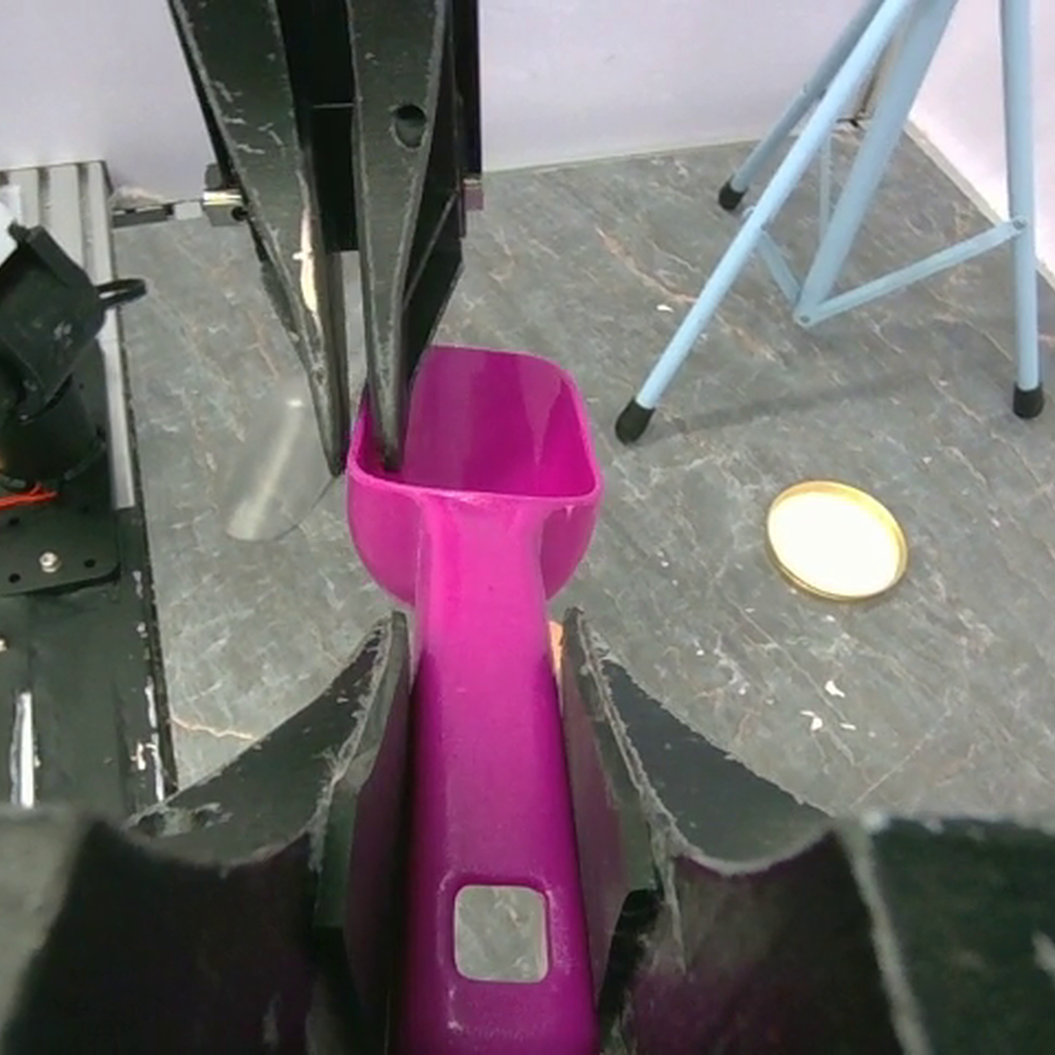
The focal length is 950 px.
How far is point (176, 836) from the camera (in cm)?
6.7
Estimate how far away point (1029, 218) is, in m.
0.561
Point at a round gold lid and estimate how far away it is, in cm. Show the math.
Location: (834, 532)
Edge pixels: (768, 540), (904, 540)
Span in pixels = 904 − 768 = 136 px
Physical span ≈ 8.7 cm
Distance from the camera = focal length × physical span ÷ span in pixels = 950 × 8.7 ÷ 136 = 60.8 cm
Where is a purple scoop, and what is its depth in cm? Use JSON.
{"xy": [471, 522], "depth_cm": 15.7}
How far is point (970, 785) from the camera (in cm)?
50.0
